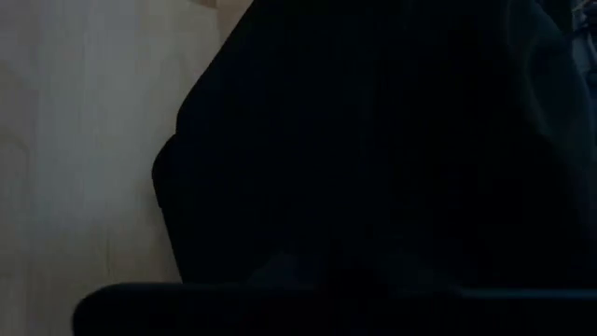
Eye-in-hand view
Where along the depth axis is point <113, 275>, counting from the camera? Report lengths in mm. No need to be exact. 137
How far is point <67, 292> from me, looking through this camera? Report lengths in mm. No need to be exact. 127
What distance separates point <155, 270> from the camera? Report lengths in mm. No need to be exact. 147
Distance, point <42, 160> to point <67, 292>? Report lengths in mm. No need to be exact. 58
